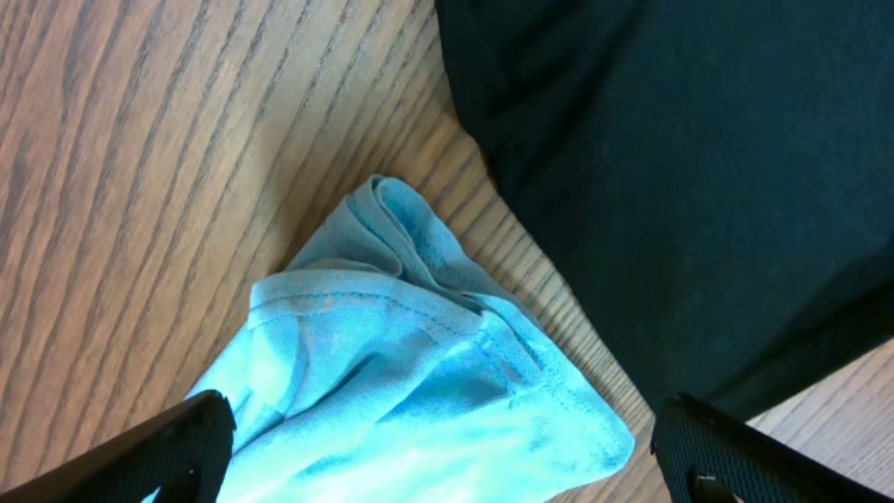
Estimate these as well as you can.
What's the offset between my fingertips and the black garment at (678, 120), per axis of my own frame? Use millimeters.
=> Approximately 88 millimeters to the right, 45 millimeters up and 104 millimeters forward.
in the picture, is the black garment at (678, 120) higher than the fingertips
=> Yes.
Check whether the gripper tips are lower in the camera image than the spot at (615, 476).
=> No.
